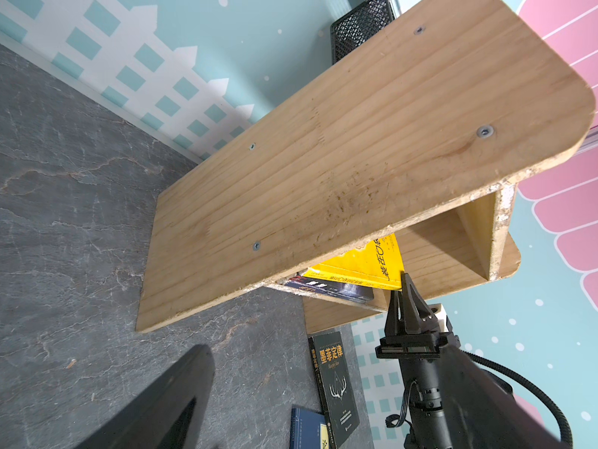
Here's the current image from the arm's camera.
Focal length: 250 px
the surface at (153,256)–the surface at (25,416) distance ... 175 millimetres
range to the surface at (102,21) ... 363 millimetres
the surface at (554,109) distance from the surface at (311,253) ... 192 millimetres
est. distance the surface at (102,21) to the surface at (234,153) ... 247 millimetres
the surface at (465,124) z distance from camera ... 172 millimetres
depth of the surface at (311,253) ... 218 millimetres
depth at the surface at (234,153) ... 344 millimetres
camera range to the surface at (25,416) ... 255 millimetres
